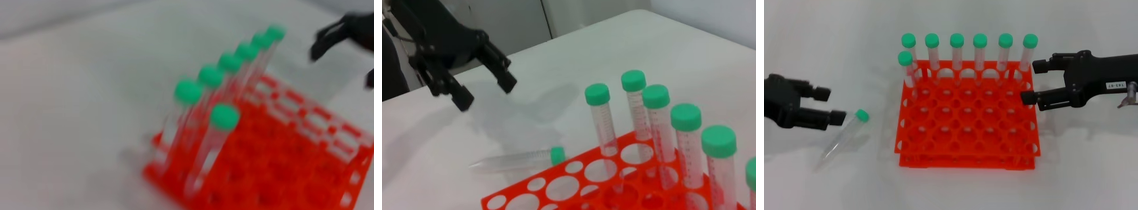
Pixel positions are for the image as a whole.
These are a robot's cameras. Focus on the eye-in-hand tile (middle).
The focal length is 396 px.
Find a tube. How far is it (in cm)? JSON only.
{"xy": [515, 161], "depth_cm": 47.7}
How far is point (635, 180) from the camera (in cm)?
34.7
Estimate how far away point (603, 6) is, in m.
1.38
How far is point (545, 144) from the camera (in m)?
0.50
